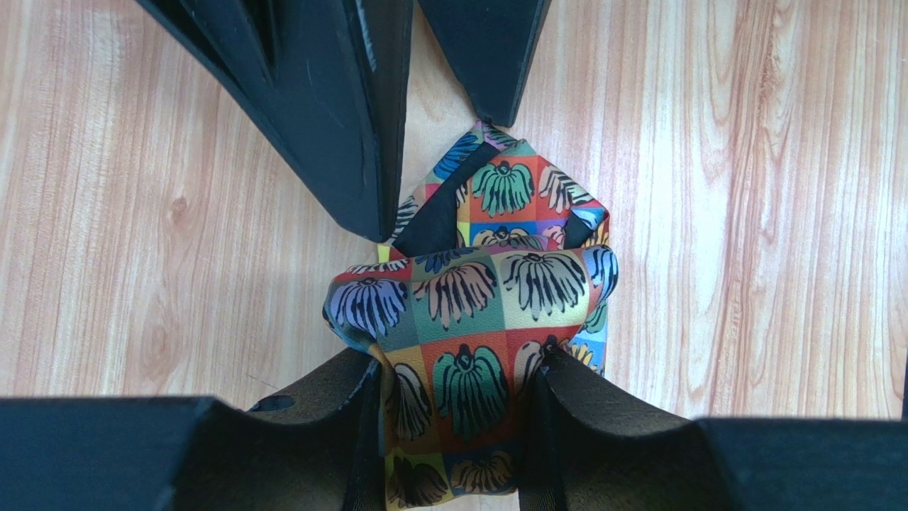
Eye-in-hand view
The separation between the fingertips and the fabric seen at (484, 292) measures 2.0 in.
